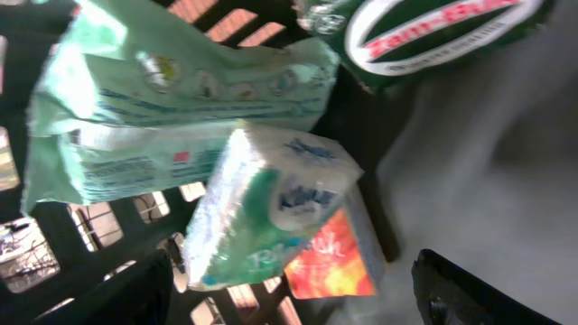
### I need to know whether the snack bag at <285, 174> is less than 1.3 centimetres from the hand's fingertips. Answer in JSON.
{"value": false}

